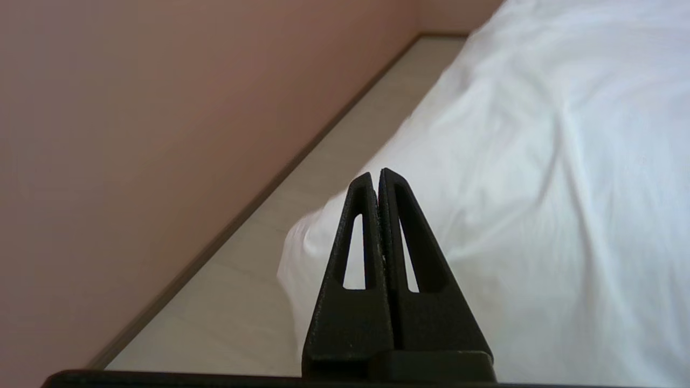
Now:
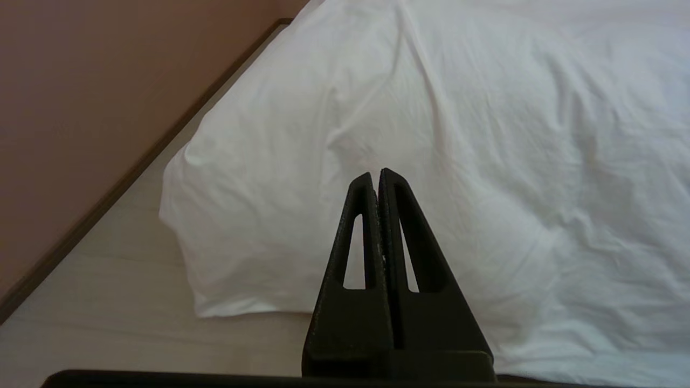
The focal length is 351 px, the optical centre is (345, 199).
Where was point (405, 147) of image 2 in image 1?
[540, 291]
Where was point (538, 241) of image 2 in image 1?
out of view
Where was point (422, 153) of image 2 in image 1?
[562, 305]
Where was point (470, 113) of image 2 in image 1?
[640, 277]
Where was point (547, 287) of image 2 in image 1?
out of view
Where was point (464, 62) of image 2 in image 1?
[643, 209]
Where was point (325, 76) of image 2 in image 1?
[455, 192]
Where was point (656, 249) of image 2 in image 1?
out of view
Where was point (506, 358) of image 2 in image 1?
out of view
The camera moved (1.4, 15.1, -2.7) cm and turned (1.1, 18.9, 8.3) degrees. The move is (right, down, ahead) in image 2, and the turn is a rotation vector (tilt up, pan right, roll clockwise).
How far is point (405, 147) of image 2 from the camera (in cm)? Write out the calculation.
Same point in image 1: (540, 291)
Lens distortion: small
With the camera's turn undone = (540, 291) rotated by (-1.1, -18.9, -8.3) degrees = (419, 269)
Parallax in y = 269 - 147 = 122 px
Pixels from centre = 269 - 199 = 70 px
Depth = (focal length * move down - pixels from centre * move ahead) / parallax = (351 * 15.1 - 70 * (-2.7)) / 122 = (5300.1 - (-189)) / 122 = 5489.1 / 122 = 45.0 cm
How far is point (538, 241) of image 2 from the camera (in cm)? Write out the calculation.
Same point in image 1: out of view, so can't triangulate
Depth by eye ~ 44.2 cm
